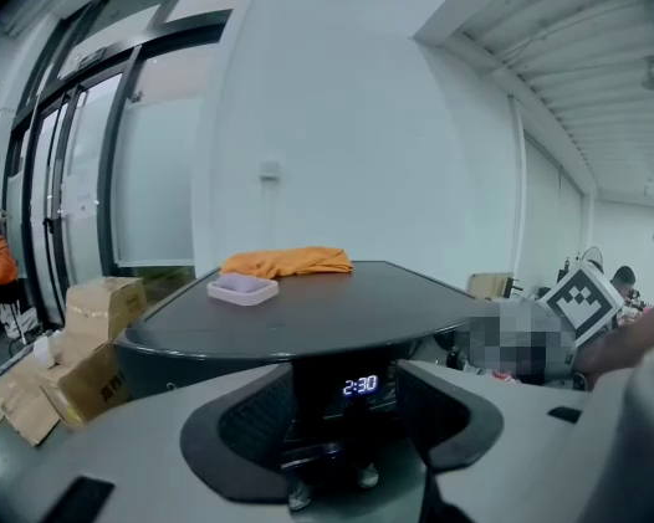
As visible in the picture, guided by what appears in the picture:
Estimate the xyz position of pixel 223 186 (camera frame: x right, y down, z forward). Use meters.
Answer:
(-0.495, -0.354, 0.816)

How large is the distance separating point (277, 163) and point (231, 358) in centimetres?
88.7

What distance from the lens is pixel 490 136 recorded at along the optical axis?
3.167 ft

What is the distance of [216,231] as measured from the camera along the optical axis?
84.6 centimetres

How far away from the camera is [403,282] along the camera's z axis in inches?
16.34

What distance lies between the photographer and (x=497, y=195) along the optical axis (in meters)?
1.055

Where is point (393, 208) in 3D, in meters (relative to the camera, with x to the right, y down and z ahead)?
(0.356, -0.293, 0.959)

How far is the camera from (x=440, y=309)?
25.9cm

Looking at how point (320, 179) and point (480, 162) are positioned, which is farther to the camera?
point (480, 162)

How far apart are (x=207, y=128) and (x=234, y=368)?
41.34 inches

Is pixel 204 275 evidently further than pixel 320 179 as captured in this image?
No

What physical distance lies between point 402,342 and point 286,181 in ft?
2.836

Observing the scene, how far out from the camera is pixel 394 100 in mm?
845

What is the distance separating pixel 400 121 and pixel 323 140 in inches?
18.51

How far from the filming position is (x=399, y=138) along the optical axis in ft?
2.928

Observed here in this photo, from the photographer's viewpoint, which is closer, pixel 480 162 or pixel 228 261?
pixel 228 261

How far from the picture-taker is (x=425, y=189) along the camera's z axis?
968 millimetres
